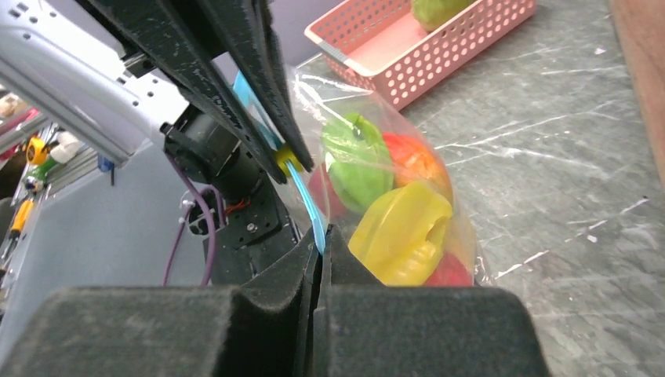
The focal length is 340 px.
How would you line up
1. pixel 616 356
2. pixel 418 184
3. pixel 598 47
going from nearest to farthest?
pixel 418 184 → pixel 616 356 → pixel 598 47

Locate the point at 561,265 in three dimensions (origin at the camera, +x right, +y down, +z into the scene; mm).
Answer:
(197, 70, 298)

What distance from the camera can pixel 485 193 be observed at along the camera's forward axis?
36.4 centimetres

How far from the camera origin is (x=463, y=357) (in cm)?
2.9

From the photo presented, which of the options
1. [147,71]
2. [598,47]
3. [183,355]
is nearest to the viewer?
[183,355]

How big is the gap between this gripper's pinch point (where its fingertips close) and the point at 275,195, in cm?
32.6

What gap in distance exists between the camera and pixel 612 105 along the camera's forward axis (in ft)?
1.204

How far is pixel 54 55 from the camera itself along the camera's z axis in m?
0.338

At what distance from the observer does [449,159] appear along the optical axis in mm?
405

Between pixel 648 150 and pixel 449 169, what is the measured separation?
0.186 meters

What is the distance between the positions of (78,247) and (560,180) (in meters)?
0.721

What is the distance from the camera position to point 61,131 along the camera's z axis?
814mm

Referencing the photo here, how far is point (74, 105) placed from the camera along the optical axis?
618 mm

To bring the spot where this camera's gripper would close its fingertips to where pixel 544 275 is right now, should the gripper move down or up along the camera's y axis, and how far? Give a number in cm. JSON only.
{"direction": "down", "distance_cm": 5.9}

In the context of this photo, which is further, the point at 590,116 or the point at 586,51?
the point at 586,51

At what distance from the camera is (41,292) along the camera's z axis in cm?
54.8

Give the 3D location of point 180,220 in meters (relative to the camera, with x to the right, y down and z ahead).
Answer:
(-0.235, 0.049, 0.505)

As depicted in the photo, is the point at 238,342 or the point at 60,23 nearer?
the point at 238,342

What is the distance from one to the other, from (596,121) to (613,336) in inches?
8.80

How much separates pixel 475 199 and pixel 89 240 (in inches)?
24.43

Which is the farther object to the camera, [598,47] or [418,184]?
[598,47]

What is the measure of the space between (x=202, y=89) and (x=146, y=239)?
0.480 meters

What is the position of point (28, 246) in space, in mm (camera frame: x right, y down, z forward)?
(-595, 113, 646)

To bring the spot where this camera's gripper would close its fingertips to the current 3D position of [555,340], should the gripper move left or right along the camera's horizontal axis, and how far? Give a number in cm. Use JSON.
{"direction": "right", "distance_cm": 18.0}

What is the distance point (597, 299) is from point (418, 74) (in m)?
0.317

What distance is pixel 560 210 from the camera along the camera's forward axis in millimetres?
325

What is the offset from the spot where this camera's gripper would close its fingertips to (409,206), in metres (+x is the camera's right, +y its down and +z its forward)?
(0.049, -0.006, 0.059)
